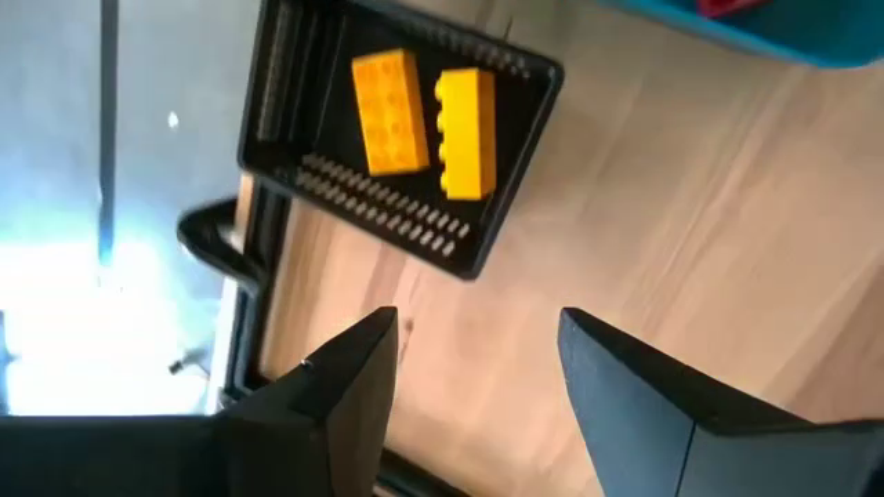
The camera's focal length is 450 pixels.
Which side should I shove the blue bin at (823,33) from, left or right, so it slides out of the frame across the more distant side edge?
Right
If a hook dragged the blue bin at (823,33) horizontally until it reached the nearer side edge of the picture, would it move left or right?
Right
